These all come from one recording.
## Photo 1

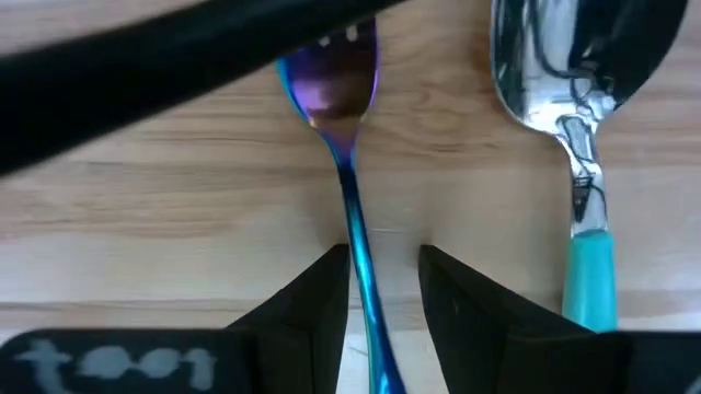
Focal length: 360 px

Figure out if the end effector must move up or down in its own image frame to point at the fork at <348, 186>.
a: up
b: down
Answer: a
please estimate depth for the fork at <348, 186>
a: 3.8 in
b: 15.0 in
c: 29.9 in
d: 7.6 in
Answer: a
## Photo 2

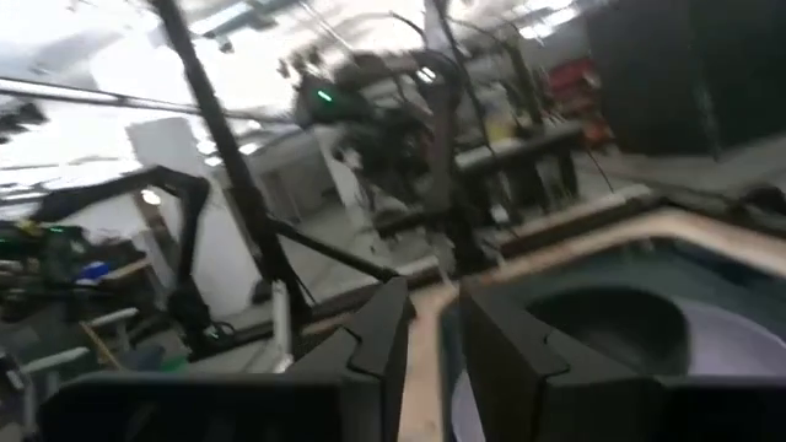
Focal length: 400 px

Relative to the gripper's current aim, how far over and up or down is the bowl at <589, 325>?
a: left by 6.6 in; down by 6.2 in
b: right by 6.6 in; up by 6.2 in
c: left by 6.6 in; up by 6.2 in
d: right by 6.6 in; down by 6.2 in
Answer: d
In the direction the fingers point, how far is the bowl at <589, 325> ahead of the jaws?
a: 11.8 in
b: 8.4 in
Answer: b
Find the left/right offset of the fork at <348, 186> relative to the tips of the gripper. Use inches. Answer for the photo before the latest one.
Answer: Left by 0.4 in
